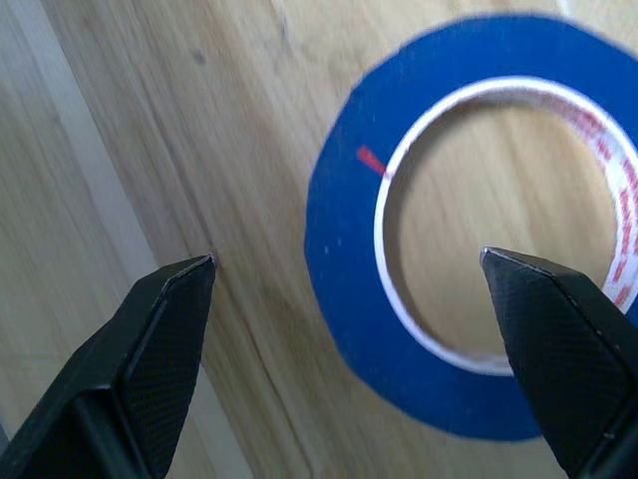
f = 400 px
Operator: how far apart point (154, 101) and point (592, 94)
A. 178 millimeters
B. 125 millimeters
C. 253 millimeters
Robot: B. 125 millimeters
Operator: how far apart point (114, 300) and point (306, 134)
A. 73 millimeters
B. 43 millimeters
Robot: A. 73 millimeters
Operator: how far apart point (387, 98) and point (496, 122)
A. 18 millimeters
B. 35 millimeters
Robot: B. 35 millimeters
Operator: What is the distance between the camera and point (306, 134)?
A. 491 millimeters
B. 112 millimeters
C. 54 millimeters
D. 235 millimeters
Robot: B. 112 millimeters
Operator: What's the distance from my viewpoint to point (592, 94)?
A. 60 millimeters
B. 18 millimeters
C. 33 millimeters
D. 110 millimeters
Robot: D. 110 millimeters
Operator: Depth reading at point (387, 98)?
A. 199 millimeters
B. 106 millimeters
Robot: B. 106 millimeters
Operator: From the camera, how far is point (114, 300)?
A. 111 millimeters
B. 58 millimeters
Robot: A. 111 millimeters
